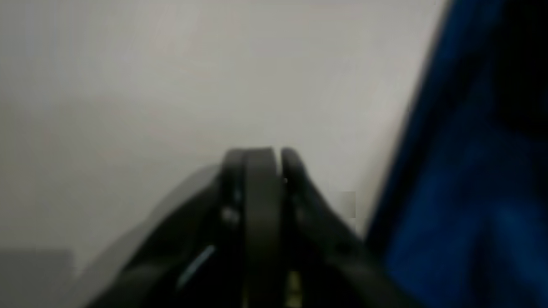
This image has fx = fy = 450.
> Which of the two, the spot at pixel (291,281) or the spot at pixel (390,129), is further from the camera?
the spot at pixel (390,129)
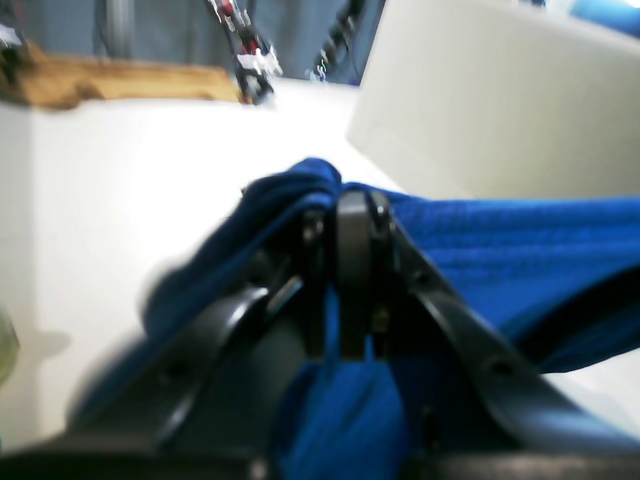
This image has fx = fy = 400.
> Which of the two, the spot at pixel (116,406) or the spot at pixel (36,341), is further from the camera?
the spot at pixel (36,341)
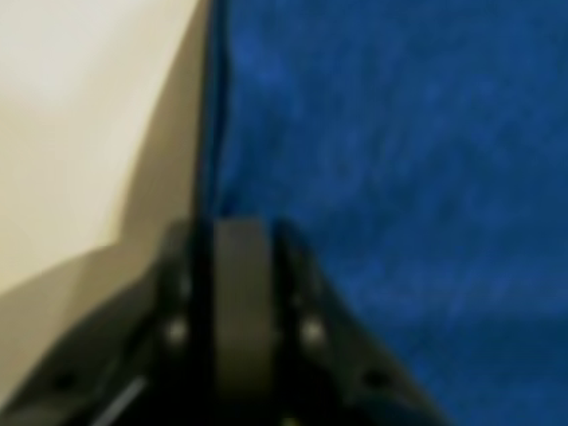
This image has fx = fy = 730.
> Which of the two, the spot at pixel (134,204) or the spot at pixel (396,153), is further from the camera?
the spot at pixel (396,153)
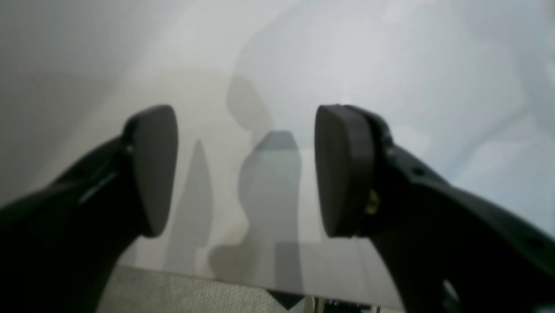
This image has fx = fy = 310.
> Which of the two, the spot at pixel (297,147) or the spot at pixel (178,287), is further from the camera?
the spot at pixel (178,287)
